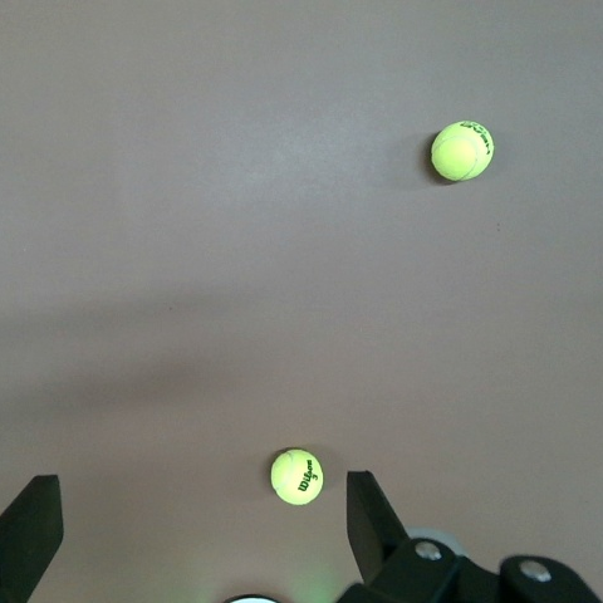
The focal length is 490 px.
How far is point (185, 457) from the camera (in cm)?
67.2
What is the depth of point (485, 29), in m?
0.58
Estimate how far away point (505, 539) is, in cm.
70.4
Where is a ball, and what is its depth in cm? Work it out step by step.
Position in the image: (464, 145)
Edges: (462, 121), (462, 180)
Apparent size = 180 − 121 = 59 px
Real size ≈ 6.6 cm
Distance from the camera = focal length × real size ÷ apparent size = 490 × 6.6 ÷ 59 = 54.8 cm
